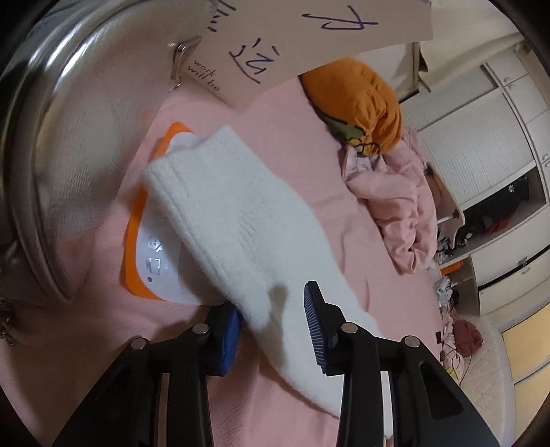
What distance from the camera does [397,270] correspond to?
1.487 feet

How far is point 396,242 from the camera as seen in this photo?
0.450 meters

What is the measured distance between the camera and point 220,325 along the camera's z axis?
8.0 cm

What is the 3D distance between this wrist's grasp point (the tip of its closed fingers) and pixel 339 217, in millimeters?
189

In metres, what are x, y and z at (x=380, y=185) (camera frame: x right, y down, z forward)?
(0.223, -0.100, 0.403)

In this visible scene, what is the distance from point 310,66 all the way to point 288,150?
0.371ft

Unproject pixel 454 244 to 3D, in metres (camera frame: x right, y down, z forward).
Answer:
(1.430, 0.092, 1.233)

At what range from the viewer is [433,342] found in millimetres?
639

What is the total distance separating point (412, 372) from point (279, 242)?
0.377 feet

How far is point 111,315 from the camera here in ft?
0.243

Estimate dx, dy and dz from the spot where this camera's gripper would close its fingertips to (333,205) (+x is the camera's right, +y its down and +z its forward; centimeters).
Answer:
(8.1, -7.3, 15.6)

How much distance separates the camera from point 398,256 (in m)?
0.457

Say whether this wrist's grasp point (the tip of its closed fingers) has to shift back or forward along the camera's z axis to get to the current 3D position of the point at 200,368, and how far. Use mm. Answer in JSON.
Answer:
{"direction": "back", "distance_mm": 74}

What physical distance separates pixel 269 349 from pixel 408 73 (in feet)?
5.001

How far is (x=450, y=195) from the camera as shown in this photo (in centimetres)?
74.8

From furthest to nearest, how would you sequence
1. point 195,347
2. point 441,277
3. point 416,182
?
1. point 441,277
2. point 416,182
3. point 195,347

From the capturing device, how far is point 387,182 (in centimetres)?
40.4

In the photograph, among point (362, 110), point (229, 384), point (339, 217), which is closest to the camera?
point (229, 384)

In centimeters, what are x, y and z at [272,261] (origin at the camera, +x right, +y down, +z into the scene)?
(-0.2, 1.9, 13.8)

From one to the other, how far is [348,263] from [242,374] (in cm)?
19.1

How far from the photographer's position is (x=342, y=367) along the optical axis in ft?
0.200

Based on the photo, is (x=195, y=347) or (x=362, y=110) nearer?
(x=195, y=347)

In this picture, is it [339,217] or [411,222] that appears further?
[411,222]

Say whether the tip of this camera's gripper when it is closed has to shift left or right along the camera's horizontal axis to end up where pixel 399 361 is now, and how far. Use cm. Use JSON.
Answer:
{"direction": "right", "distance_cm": 4.5}

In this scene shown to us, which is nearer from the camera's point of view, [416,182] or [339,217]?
[339,217]

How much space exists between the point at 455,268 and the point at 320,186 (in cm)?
172.6

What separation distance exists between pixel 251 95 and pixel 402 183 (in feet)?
1.273
